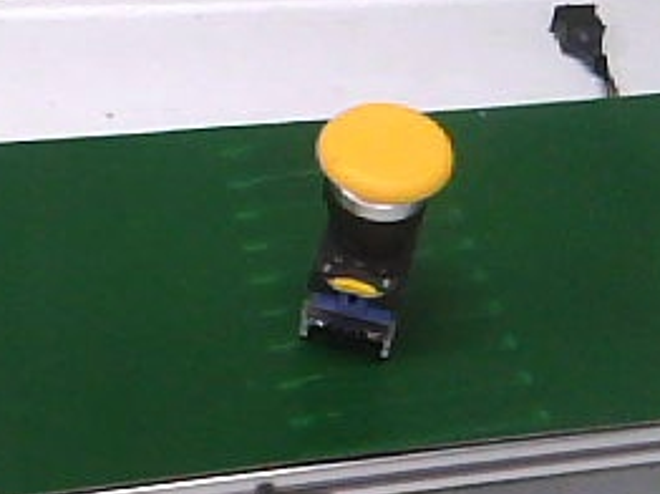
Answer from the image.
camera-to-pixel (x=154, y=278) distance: 40.1 cm
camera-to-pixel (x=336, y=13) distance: 62.3 cm
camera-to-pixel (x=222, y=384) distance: 37.5 cm
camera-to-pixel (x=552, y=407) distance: 38.3 cm
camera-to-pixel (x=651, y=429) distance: 38.3 cm
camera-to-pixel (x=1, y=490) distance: 34.2 cm
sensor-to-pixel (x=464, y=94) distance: 59.1 cm
